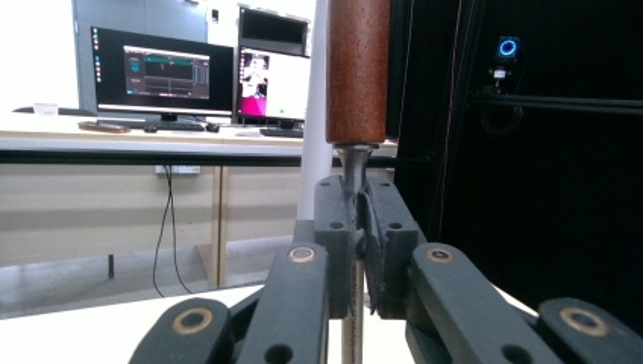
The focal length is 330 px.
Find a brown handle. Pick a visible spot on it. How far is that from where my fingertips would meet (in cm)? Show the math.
Where the fingertips would meet: at (350, 203), depth ≈ 11.4 cm
Brown handle: at (358, 17), depth ≈ 9.6 cm
Forward = object depth − fingertip depth = 9.6 − 11.4 = -1.8 cm
Right of the fingertips ≈ 0.1 cm
Down from the fingertips ≈ -5.6 cm
Straight-line distance = √(forward² + right² + down²) = √((-1.8)² + 0.1² + (-5.6)²) = 5.9 cm
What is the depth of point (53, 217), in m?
1.187
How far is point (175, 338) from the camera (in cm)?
5.2
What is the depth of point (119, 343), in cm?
39.0
